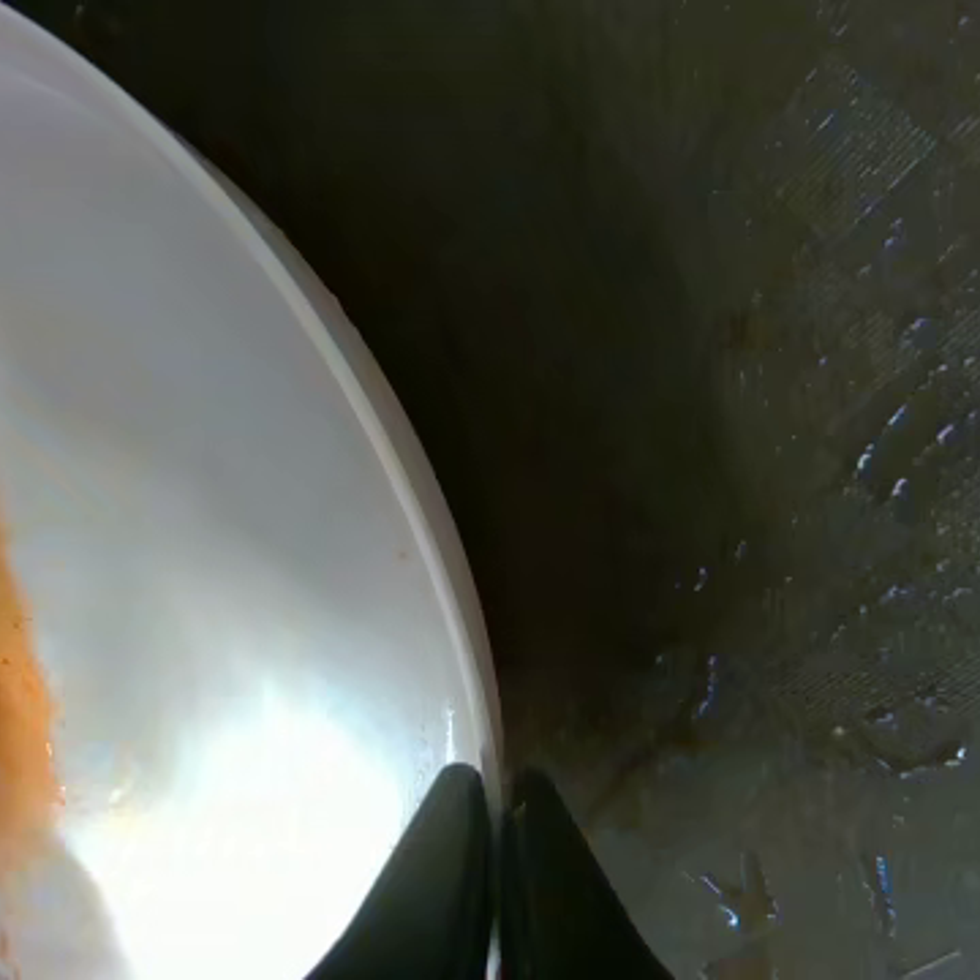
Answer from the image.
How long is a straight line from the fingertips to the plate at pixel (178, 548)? It measures 0.051 metres.
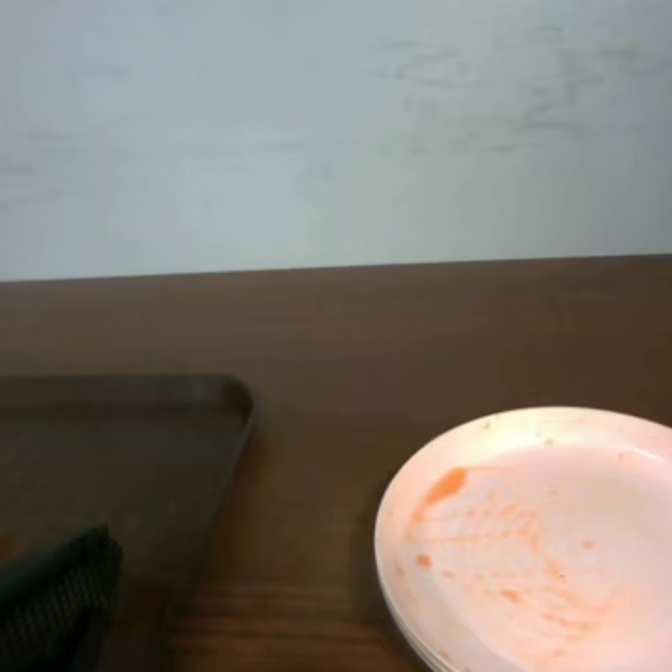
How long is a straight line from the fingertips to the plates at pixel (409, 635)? It measures 0.175 metres.
